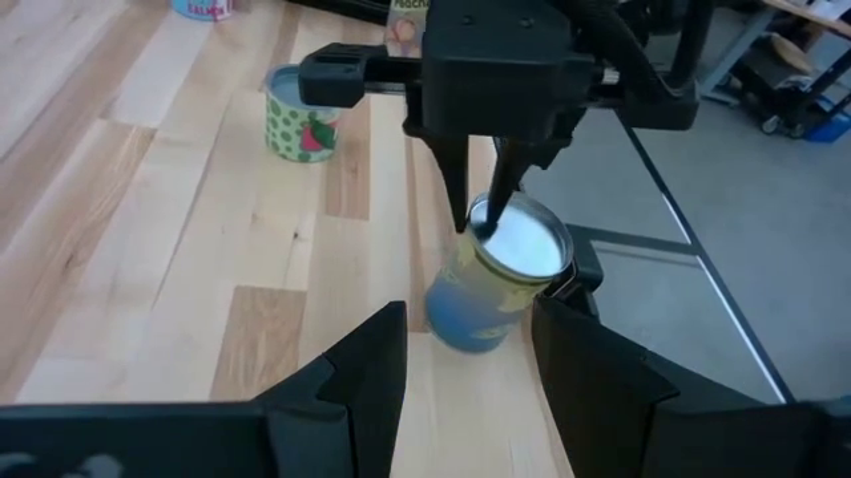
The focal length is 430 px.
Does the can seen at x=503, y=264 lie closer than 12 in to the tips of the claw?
Yes.
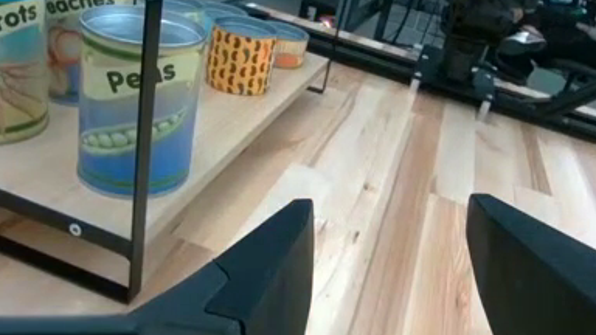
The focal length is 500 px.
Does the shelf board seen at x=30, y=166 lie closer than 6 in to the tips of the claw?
No.
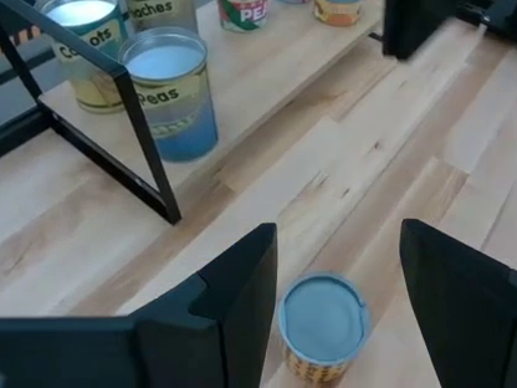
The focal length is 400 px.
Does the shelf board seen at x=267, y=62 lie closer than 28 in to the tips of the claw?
Yes.
